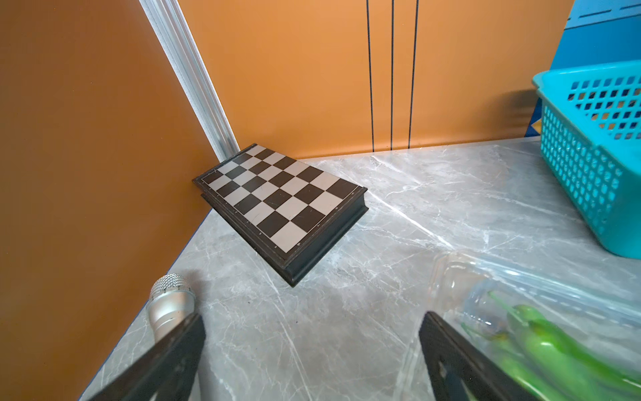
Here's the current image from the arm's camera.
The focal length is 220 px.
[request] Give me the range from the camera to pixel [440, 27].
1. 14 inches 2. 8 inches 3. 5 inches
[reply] 1
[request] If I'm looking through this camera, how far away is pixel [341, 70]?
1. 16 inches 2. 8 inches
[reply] 1
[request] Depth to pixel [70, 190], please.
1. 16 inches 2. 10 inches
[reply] 2
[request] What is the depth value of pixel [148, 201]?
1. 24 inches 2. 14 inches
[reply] 2
